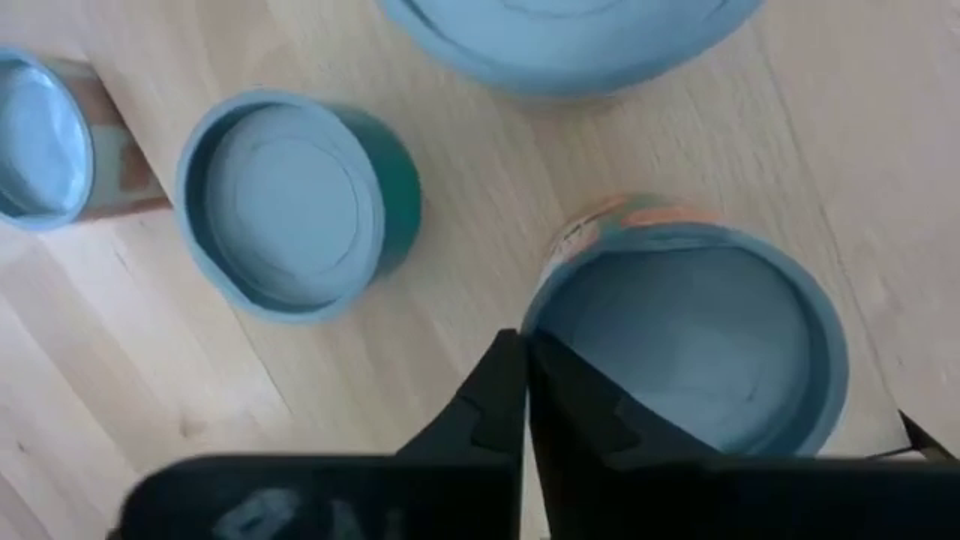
Operator: Swinging the camera right or left would put the lid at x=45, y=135 closer to the centre of view. Which is it?
Robot: left
Operator: Suppose a half-photo thumbnail must include the lid. Which half, right or left, should it show?
Robot: left
